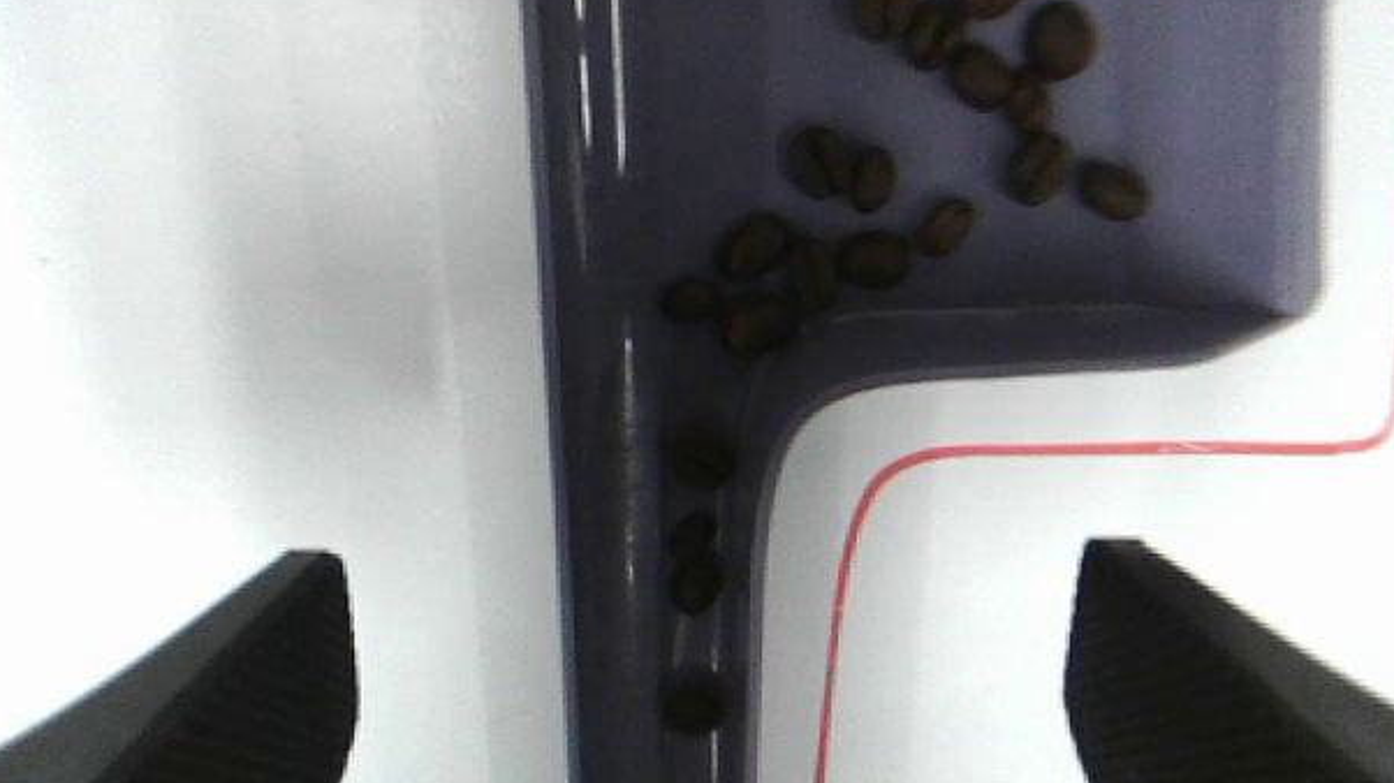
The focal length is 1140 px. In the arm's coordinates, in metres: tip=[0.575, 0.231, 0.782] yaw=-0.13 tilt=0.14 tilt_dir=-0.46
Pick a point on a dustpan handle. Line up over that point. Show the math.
Dustpan handle: pixel (631, 747)
Where the gripper would land: (656, 397)
Error right in the image ≈ -0.004 m
Error up in the image ≈ -0.062 m
Image right, in the arm's axes = (cos(yaw), sin(yaw)) = (cos(-0.13), sin(-0.13)) = (0.992, -0.130)
Image up, in the arm's axes = (-sin(yaw), cos(yaw)) = (0.130, 0.992)
Move = error right · image right + error up · image up = -0.004 · (0.992, -0.130) + (-0.062) · (0.130, 0.992) = (-0.012, -0.061) m
Target = tip + move = (0.575, 0.231) + (-0.012, -0.061) = (0.563, 0.170) m
Length of the move = √((-0.012)² + (-0.061)²) = 0.062 m
Already lined up (within 0.02 m)? 0.062 ≥ 0.02, so no
